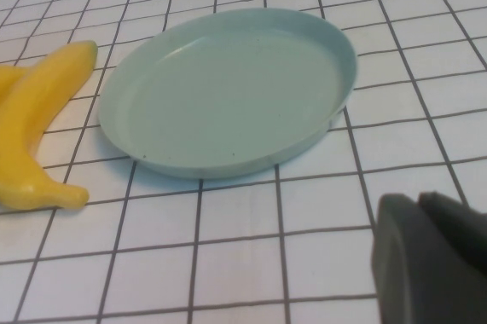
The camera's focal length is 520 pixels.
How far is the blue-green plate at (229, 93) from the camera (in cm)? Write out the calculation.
Real size ≈ 19.3 cm
Opposite edges: (100, 118), (356, 70)
Size in the image = √((356 - 100)² + (118 - 70)²) = 260 px
Distance from the camera = focal length · real size / size in the image = 520 · 19.3 / 260 = 38.6 cm
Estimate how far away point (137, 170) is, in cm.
36.6
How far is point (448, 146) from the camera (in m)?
0.322
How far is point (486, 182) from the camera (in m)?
0.296
